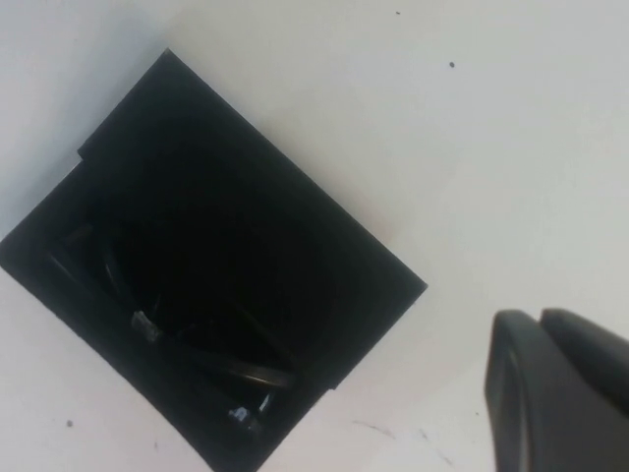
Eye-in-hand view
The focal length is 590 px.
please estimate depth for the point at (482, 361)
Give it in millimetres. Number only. 308
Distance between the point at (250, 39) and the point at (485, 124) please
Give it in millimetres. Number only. 137
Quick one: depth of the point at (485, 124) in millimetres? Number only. 322
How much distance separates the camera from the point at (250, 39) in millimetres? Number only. 334
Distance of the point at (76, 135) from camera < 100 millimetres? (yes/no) No
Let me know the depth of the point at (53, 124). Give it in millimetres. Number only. 339
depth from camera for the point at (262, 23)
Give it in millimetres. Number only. 336
